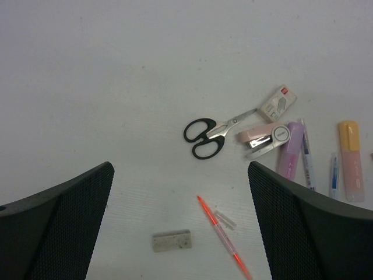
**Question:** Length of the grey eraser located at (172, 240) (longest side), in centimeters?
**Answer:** close to 5.4cm

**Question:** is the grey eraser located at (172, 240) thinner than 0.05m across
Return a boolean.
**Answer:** true

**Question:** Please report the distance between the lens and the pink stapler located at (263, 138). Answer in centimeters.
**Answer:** Close to 31.5cm.

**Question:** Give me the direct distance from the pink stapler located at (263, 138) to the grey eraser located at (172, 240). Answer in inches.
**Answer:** The distance is about 7.4in.

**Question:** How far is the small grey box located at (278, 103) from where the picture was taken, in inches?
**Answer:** That's 12.8in.

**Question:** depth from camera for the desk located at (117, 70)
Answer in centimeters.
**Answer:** Depth: 34.0cm.

